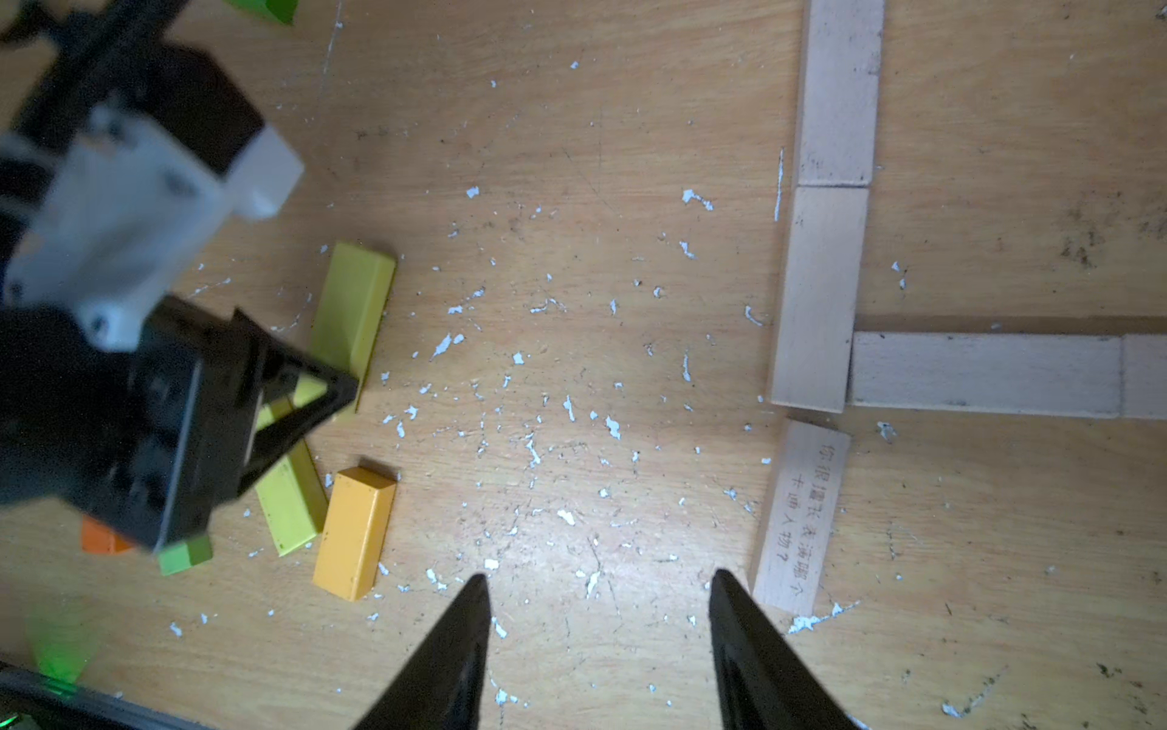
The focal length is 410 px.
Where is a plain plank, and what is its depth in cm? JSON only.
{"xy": [933, 371], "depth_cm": 16.2}
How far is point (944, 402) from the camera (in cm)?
16.1
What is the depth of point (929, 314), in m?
0.176
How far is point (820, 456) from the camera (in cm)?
17.1
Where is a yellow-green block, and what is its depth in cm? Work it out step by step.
Position in the image: (358, 280)
Edges: (314, 320), (375, 337)
Size in pixels = √((375 - 314)² + (337 - 320)²) = 63 px
Actual size ≈ 3.5 cm
Depth = focal length · actual size / size in pixels = 410 · 3.5 / 63 = 22.8 cm
